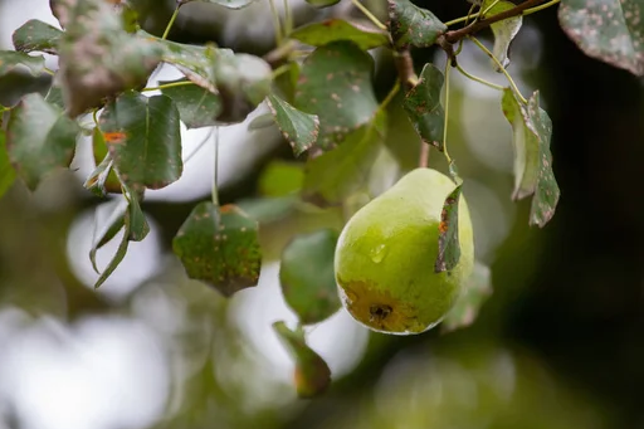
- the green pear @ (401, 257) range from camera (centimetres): 62
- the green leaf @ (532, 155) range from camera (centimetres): 60
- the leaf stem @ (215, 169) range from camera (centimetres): 70
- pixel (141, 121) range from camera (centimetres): 56
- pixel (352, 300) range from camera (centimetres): 65
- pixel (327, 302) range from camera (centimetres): 73
